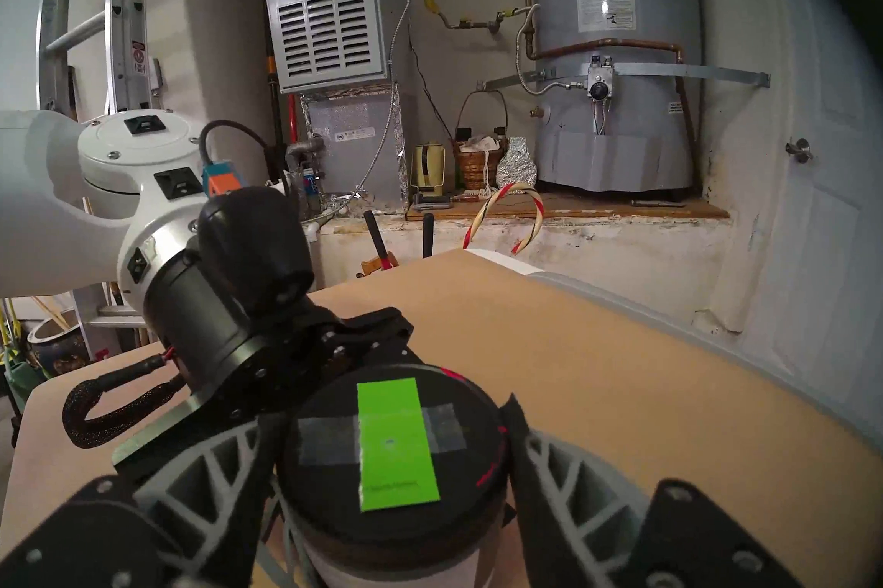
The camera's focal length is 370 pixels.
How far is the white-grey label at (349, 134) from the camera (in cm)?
140.1
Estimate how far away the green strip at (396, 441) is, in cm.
10.5
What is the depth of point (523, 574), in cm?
14.2
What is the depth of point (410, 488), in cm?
9.2
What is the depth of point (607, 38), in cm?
100.0
